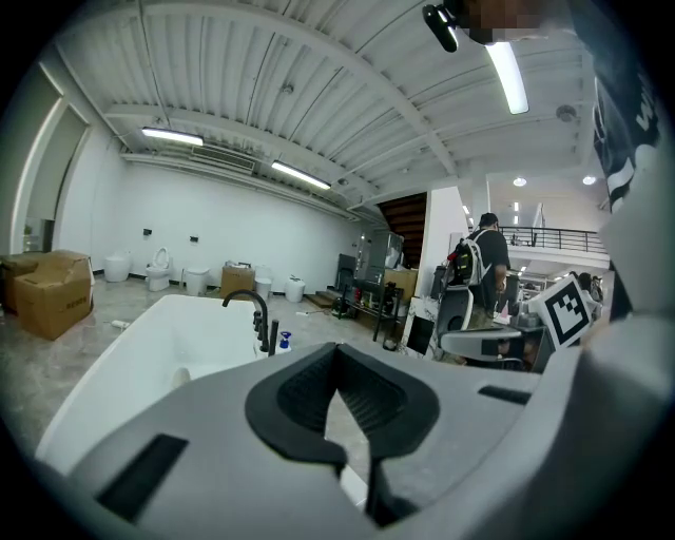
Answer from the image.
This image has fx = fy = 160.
The depth gap between the faucet seen at (x=265, y=332) and the farther pixel (x=300, y=256) is 11.2 ft.
The depth gap between the blue-capped bottle seen at (x=284, y=342) and the farther pixel (x=444, y=180) is 5.1 ft.
The depth gap between pixel (x=235, y=182) and the farther pixel (x=306, y=251) is 4.1 ft.
The depth gap between pixel (x=251, y=135) and the farther pixel (x=321, y=174) is 4.3 ft.
